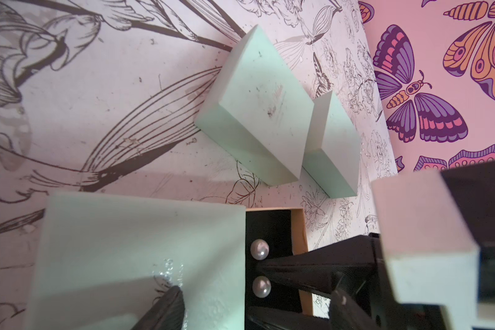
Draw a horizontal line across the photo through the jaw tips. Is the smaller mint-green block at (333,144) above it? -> Yes.
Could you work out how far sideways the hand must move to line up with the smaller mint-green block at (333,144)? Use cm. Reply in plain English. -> The sideways correction needed to align the end effector with the smaller mint-green block at (333,144) is 8.6 cm to the right.
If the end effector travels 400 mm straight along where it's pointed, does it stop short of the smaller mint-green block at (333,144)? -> no
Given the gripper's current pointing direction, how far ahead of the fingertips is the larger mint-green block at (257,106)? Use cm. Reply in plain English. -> The gripper's remaining advance to be level with the larger mint-green block at (257,106) is 10.0 cm.
